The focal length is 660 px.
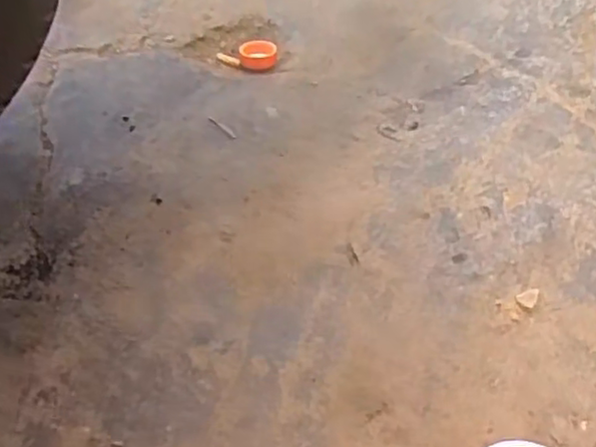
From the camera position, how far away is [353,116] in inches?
28.90

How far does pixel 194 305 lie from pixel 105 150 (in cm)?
20.4

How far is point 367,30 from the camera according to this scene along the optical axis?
824 millimetres

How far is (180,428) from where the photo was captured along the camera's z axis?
0.527 m

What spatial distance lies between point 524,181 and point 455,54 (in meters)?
0.198

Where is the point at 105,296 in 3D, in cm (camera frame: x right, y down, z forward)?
(-17.0, 6.5, 59.3)

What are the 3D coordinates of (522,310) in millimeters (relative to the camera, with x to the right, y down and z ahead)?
(207, 80, 602)

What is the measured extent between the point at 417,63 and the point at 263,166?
0.808 feet

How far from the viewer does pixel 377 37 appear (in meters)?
0.814

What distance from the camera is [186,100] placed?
721 mm

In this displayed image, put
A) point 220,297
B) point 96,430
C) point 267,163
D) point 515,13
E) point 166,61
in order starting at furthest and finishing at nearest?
point 515,13 → point 166,61 → point 267,163 → point 220,297 → point 96,430

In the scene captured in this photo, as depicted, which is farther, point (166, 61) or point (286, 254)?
point (166, 61)

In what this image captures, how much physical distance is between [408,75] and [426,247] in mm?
239

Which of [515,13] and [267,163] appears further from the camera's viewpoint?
[515,13]

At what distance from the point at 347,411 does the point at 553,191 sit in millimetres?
325

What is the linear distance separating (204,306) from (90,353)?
0.331 feet

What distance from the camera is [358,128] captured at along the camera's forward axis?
72.4cm

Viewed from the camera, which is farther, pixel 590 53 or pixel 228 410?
pixel 590 53

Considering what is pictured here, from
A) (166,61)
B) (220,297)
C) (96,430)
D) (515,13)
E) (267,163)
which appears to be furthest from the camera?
(515,13)

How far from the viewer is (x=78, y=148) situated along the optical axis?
2.244 ft

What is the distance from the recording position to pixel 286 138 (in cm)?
71.1

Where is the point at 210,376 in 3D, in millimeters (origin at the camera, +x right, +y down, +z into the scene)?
(-73, 127, 552)

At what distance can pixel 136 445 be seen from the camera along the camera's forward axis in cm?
51.9
